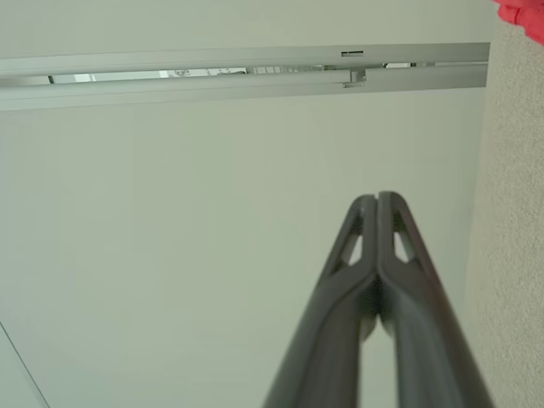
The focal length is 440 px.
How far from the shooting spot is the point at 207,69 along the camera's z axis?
0.684 metres

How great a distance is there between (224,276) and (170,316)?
0.486ft

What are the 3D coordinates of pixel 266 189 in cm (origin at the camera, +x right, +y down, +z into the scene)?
(-0.6, -2.4, 76.8)

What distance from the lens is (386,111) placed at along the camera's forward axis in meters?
0.683

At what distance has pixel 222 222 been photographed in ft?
2.659

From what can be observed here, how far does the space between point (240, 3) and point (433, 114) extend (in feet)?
1.108

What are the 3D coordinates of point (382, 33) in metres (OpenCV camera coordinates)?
(0.163, -0.253, 0.633)

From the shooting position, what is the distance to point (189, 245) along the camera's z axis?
2.759 ft

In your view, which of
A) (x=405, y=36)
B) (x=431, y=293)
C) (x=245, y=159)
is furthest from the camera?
(x=245, y=159)

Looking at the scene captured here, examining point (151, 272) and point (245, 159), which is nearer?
point (245, 159)

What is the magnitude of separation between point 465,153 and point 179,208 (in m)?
0.497

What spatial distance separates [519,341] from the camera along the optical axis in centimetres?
31.7

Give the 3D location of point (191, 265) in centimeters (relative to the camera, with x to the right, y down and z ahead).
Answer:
(-14.0, 11.1, 86.3)

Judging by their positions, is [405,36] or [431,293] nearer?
[431,293]

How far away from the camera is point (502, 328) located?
1.161ft

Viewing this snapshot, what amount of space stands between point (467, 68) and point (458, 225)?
0.984 ft

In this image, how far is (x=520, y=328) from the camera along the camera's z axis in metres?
0.311

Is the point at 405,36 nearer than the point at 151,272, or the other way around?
the point at 405,36

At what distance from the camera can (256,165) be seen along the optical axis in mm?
749

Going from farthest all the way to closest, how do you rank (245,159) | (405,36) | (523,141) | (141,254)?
1. (141,254)
2. (245,159)
3. (405,36)
4. (523,141)

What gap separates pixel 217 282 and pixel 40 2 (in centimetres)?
52.7

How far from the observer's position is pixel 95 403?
1.083 meters

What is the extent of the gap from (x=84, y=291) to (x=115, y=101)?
15.28 inches
